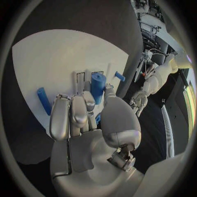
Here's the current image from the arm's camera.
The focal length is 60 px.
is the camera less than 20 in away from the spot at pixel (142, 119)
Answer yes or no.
no
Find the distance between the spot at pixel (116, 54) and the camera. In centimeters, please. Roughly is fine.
17 cm
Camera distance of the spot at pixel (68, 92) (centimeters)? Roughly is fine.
12 cm
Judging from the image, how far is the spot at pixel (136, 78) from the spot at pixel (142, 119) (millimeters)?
942 mm
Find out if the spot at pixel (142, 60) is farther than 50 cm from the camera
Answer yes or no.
yes
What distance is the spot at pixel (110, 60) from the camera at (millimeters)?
169 mm
